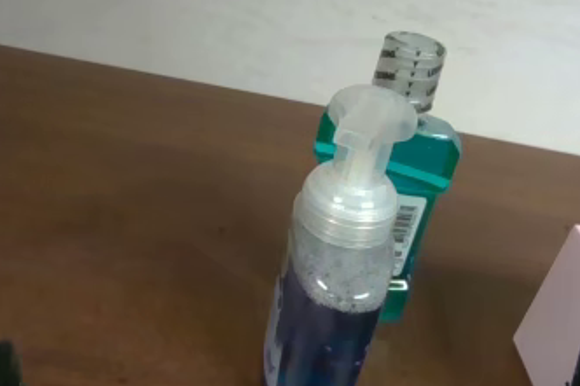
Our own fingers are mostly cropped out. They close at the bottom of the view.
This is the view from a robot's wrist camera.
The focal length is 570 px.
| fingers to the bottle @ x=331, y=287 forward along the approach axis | 11 cm. |
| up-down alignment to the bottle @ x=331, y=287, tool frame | Down 7 cm. |
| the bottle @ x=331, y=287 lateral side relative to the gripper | Right. |
